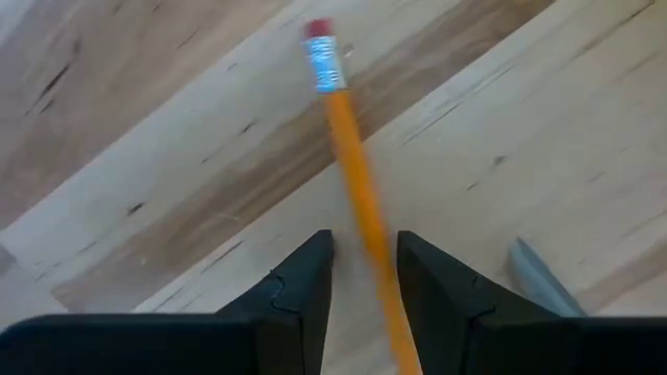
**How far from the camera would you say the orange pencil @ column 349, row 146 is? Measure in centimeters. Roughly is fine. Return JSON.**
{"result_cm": 10}

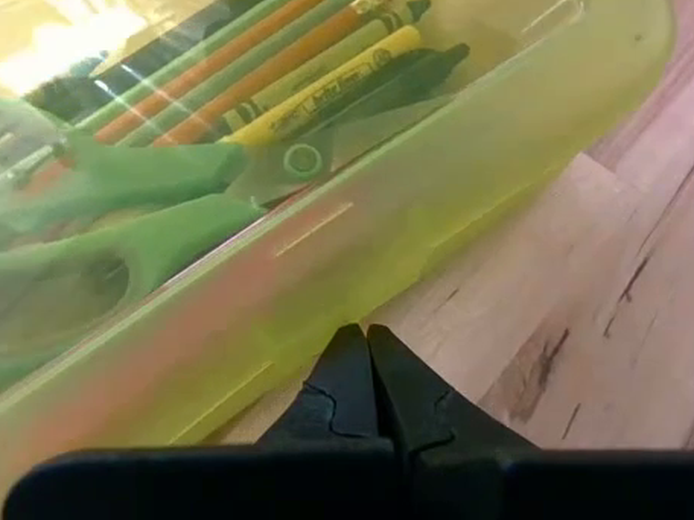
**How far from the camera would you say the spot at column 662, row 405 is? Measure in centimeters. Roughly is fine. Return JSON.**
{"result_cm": 14}

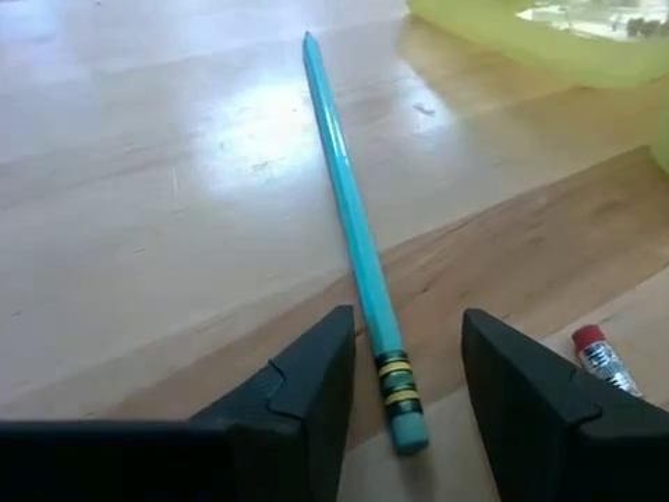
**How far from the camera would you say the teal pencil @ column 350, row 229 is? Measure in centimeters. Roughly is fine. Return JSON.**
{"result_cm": 13}

